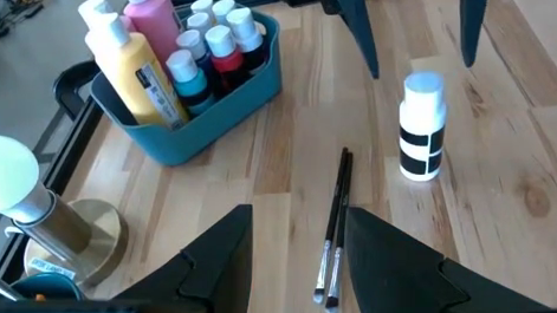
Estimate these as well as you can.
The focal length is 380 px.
Ignore everything else; how wide is the white-capped bottle at x=420, y=126?
A) 3 cm
B) 6 cm
A)
Which object lies further away from the lens, the bin at x=239, y=108 or the bench at x=548, y=184?
A) the bin
B) the bench
A)
How long would a straight line from the white-capped bottle at x=420, y=126 to the bench at x=548, y=184 be?
A) 37 cm
B) 21 cm
C) 12 cm
C)
